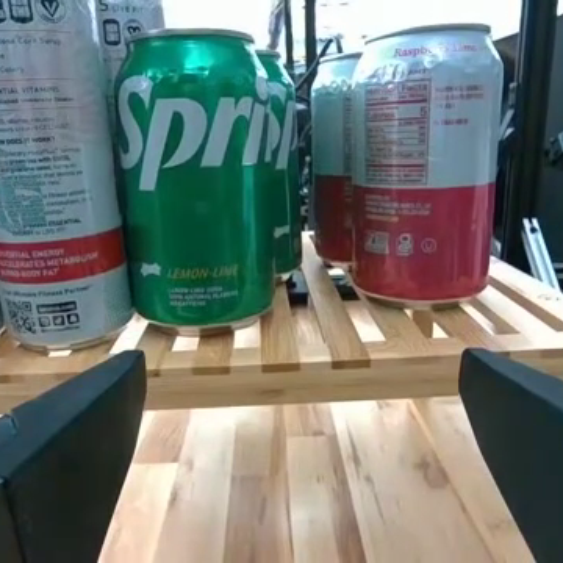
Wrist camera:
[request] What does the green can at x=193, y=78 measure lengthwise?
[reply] Roughly 12.0cm at its longest.
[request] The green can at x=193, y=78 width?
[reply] My estimate is 5.9cm.
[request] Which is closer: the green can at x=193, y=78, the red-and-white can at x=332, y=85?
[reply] The green can is in front.
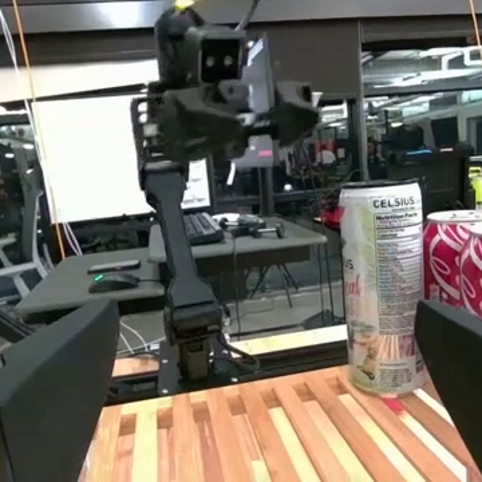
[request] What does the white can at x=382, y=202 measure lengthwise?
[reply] Roughly 15.7cm at its longest.
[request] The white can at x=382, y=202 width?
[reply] My estimate is 5.4cm.
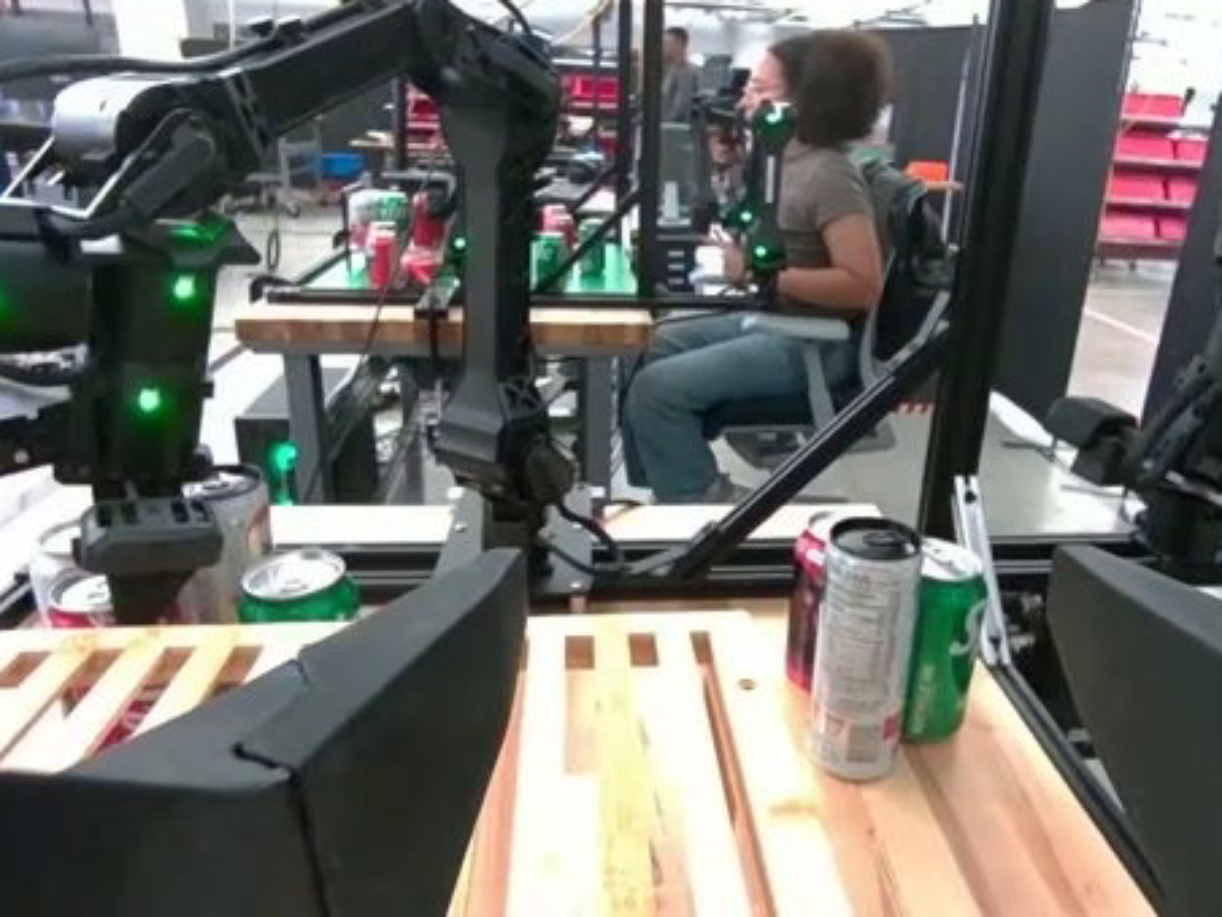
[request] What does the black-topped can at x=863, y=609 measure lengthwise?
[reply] Roughly 16.4cm at its longest.
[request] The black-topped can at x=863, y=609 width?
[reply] My estimate is 5.5cm.
